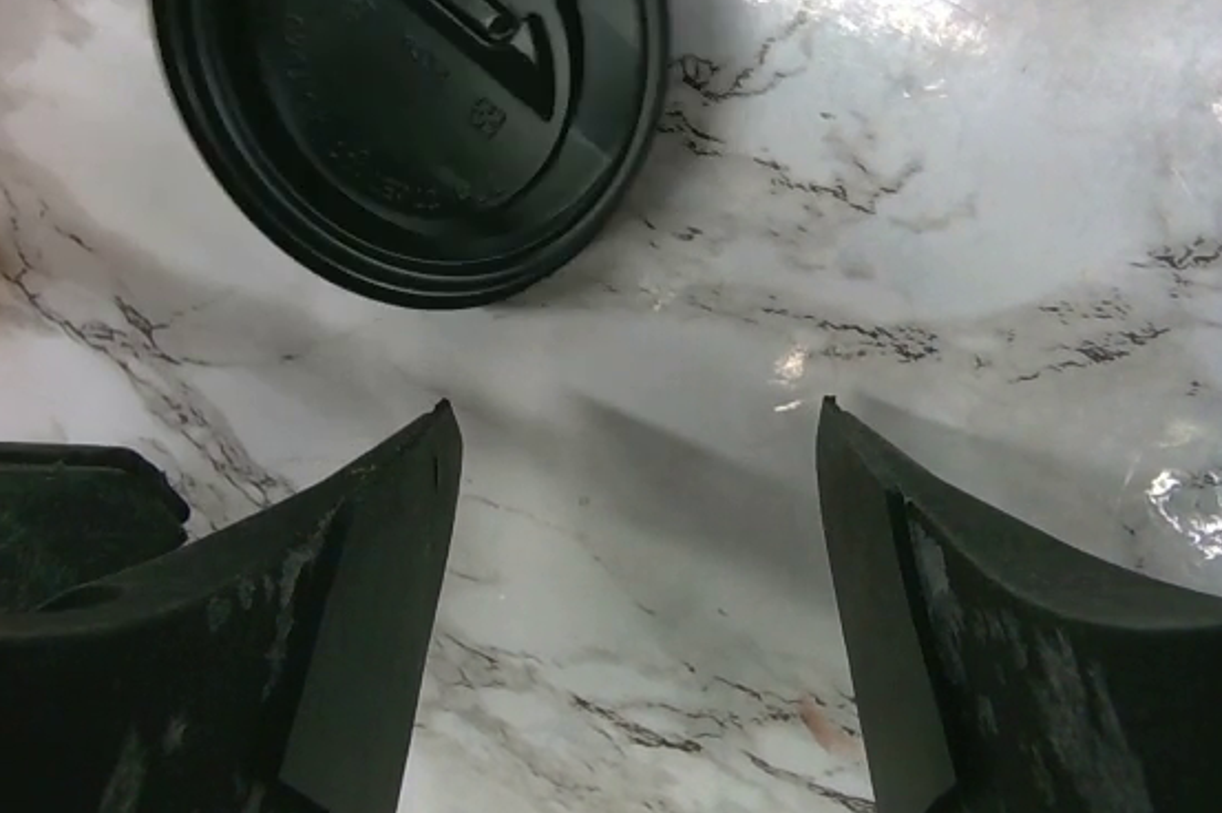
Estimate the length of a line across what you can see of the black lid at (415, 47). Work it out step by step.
Real size ≈ 9.0 cm
Edges: (160, 47), (666, 47)
Size in pixels = 666 − 160 = 506 px
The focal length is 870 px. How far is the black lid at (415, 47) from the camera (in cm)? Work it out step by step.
Depth = focal length × real size ÷ size in pixels = 870 × 9.0 ÷ 506 = 15.5 cm
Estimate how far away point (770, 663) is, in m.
0.17
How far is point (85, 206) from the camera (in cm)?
21.6
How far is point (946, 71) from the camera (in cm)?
14.3
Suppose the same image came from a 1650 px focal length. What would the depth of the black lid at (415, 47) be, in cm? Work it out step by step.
Depth = focal length × real size ÷ size in pixels = 1650 × 9.0 ÷ 506 = 29.3 cm
